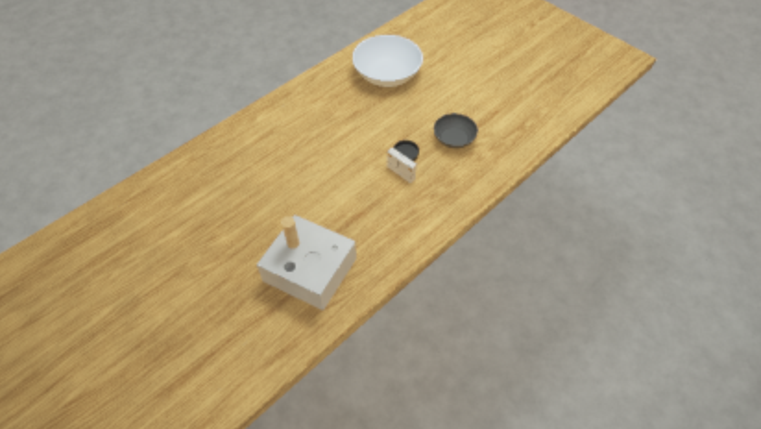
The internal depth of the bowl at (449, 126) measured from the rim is 2.5 centimetres.
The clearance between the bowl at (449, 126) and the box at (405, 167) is 9.2 centimetres.
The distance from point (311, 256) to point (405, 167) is 26.3 centimetres.
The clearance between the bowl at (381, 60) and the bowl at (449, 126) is 12.2 centimetres.
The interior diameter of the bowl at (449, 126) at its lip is 8.7 centimetres.
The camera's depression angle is 54 deg.
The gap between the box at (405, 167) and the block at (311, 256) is 19.7 centimetres.
